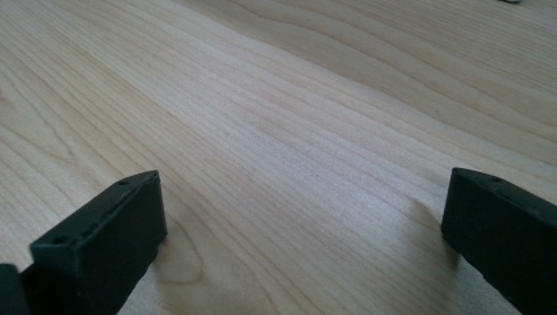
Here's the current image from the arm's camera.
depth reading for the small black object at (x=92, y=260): 6.1 cm
